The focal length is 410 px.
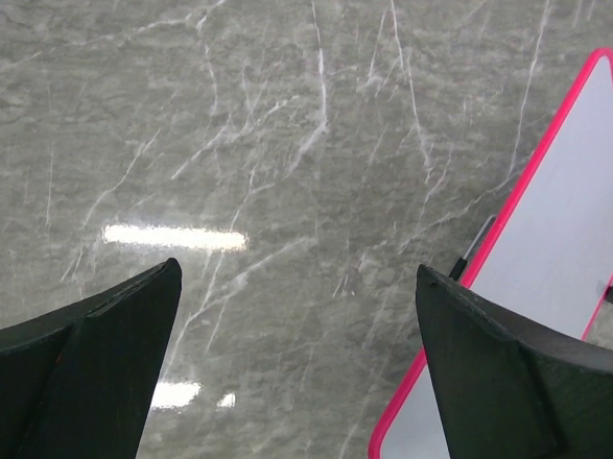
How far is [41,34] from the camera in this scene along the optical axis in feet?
1.448

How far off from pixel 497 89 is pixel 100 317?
531 mm

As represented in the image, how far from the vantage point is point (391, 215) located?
0.461 m

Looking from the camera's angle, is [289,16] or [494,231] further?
[289,16]

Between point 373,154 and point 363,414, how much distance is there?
0.284m

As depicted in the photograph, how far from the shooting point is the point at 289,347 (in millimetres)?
429

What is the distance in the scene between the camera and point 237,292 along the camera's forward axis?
0.430m

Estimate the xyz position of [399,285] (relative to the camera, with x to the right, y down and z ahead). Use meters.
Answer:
(0.103, 0.062, 0.452)

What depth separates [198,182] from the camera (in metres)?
0.440

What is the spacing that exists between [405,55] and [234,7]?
21.0 cm

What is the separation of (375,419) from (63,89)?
0.485 m

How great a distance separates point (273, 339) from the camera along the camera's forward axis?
428 millimetres

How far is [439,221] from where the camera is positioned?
0.467m

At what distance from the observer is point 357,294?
44.5 centimetres

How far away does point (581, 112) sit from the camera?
29.5 cm

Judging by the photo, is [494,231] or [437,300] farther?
[494,231]

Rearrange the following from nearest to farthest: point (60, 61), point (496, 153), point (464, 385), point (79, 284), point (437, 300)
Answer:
1. point (464, 385)
2. point (437, 300)
3. point (79, 284)
4. point (60, 61)
5. point (496, 153)

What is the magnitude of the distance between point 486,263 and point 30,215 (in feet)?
1.403

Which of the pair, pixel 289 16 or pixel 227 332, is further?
pixel 289 16

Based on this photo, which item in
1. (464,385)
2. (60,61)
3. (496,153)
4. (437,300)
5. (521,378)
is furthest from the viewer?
(496,153)

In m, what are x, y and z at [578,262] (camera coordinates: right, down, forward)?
(0.252, 0.031, 0.371)

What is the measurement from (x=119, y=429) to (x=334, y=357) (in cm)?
34.8

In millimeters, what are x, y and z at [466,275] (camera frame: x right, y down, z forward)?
(103, 30, 260)
